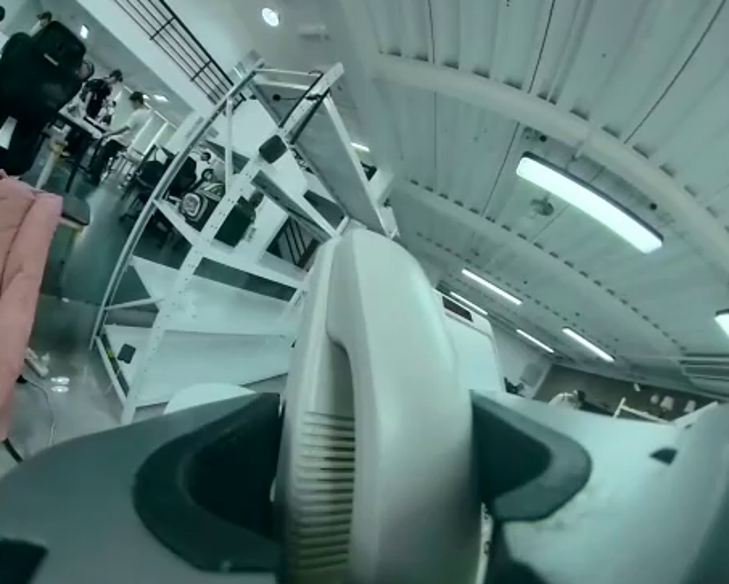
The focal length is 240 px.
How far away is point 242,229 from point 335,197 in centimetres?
147.3

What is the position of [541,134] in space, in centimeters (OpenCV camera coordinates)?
(135.5, -117.5, 137.0)

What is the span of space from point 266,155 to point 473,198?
273.3cm

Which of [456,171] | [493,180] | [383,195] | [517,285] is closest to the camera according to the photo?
[493,180]

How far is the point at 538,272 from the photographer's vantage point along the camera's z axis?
3330mm

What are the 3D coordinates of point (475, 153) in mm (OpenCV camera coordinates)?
(1110, -1363, 2055)

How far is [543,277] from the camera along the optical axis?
338.4 cm

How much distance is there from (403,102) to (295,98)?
1420 mm

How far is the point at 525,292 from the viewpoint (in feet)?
14.19

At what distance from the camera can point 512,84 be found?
3.802 feet

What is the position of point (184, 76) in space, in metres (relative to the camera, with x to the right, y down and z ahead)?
(-4.396, -5.069, 3.704)

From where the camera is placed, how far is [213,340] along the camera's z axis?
1.84 metres

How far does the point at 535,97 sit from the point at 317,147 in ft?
5.07

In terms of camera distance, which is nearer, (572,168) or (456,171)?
(572,168)

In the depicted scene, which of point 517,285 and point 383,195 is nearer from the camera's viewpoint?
point 383,195

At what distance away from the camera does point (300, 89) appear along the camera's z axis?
918 mm

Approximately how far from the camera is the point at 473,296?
5.45m

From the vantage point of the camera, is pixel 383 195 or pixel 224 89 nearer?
pixel 383 195

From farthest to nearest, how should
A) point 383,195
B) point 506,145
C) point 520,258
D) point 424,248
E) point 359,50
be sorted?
point 424,248
point 520,258
point 383,195
point 506,145
point 359,50

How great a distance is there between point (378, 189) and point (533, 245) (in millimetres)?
2199

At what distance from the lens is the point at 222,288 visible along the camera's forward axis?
1711mm

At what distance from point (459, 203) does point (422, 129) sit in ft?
4.18

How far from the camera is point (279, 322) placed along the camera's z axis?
1.92m
